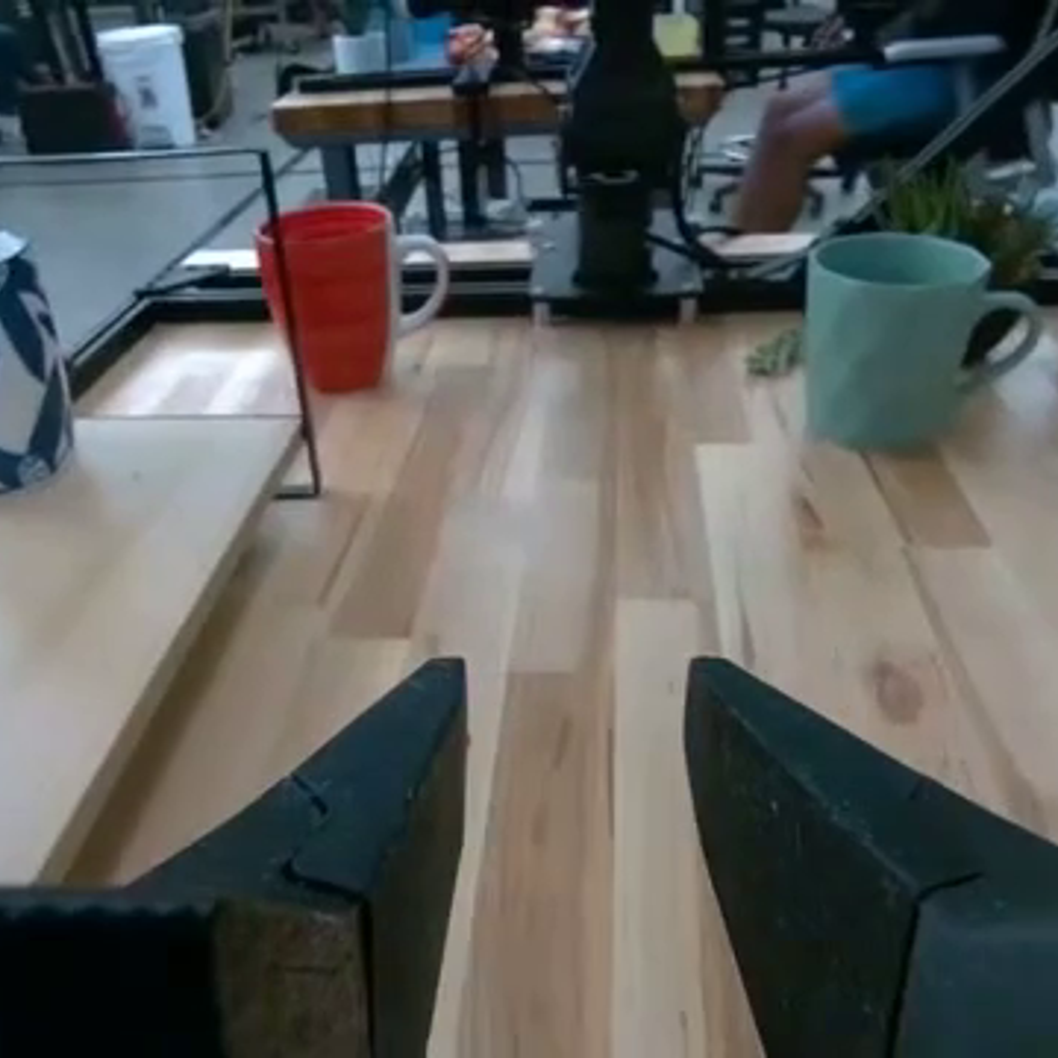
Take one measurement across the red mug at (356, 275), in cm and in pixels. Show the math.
Real size ≈ 11.5 cm
Edges: (338, 203), (381, 374)
Apparent size = sqrt((381 - 338)^2 + (374 - 203)^2) = 176 px
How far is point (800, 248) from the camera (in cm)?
70.9
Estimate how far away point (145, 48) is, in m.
4.073
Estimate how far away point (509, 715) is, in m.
0.370
